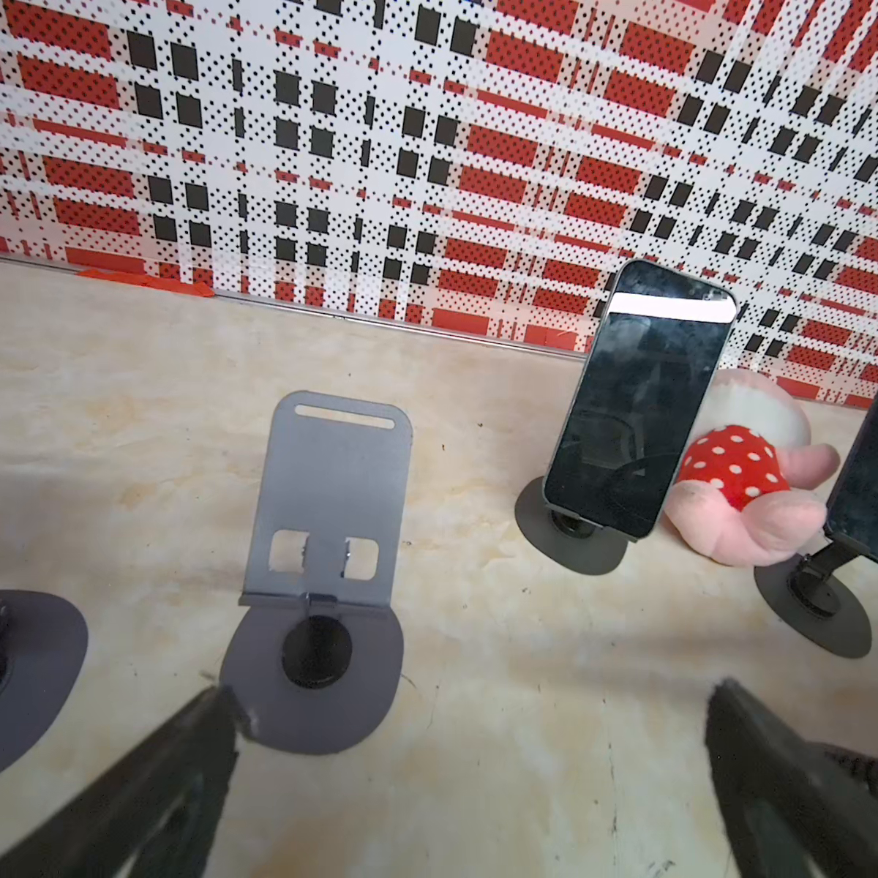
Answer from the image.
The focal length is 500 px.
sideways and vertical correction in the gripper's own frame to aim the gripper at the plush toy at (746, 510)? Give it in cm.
18.7 cm right and 10.4 cm down.
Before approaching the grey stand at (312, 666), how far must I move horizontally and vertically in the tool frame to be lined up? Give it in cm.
7.4 cm left and 11.1 cm down.
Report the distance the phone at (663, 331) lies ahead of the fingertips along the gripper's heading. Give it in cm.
Roughly 22.0 cm.
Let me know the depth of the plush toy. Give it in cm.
Roughly 33.1 cm.
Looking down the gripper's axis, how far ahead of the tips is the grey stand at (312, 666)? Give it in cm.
Roughly 10.4 cm.
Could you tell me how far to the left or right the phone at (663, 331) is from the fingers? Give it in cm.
11.4 cm right.
